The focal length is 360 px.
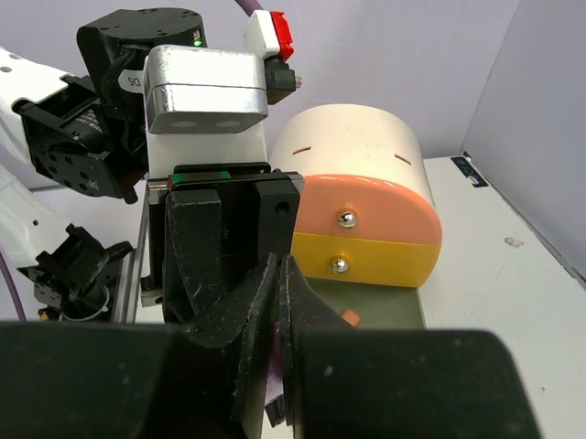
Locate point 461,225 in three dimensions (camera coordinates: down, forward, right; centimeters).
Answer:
(0.1, 64.4, 30.2)

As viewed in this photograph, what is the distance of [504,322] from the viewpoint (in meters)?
0.51

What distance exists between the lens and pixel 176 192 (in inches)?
5.89

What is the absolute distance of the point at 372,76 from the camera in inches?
27.64

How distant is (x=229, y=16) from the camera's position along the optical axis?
0.58m

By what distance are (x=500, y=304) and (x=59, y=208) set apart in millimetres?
779

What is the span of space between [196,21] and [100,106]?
0.279 ft

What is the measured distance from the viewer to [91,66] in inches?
8.03

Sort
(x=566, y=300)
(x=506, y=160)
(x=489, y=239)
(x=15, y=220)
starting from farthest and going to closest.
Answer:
1. (x=506, y=160)
2. (x=489, y=239)
3. (x=566, y=300)
4. (x=15, y=220)

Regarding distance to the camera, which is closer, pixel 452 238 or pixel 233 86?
pixel 233 86

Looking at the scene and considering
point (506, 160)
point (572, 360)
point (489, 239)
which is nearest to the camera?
point (572, 360)

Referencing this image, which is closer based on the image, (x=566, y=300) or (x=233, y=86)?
(x=233, y=86)

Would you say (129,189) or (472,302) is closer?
(129,189)

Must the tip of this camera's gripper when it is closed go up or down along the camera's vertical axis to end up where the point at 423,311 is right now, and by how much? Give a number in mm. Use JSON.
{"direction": "down", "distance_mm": 110}

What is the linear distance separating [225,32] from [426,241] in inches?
18.59

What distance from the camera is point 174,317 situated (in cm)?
19.5

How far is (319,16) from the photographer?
1.989ft

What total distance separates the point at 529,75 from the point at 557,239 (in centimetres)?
30.2

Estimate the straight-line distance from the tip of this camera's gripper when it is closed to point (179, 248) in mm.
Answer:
44

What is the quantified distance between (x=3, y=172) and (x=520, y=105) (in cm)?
82.1

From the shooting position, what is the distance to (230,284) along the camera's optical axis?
0.18 meters

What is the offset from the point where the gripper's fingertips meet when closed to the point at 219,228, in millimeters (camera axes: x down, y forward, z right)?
(-15, 7, -26)

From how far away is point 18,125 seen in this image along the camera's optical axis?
236 millimetres

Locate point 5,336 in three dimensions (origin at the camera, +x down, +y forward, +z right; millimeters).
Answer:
(11, 34, -27)

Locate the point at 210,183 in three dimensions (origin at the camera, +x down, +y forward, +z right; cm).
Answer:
(-1.8, 15.6, -3.6)

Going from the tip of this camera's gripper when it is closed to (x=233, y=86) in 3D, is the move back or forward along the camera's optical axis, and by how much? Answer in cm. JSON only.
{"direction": "back", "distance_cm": 2.2}

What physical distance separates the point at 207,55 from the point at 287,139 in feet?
0.96
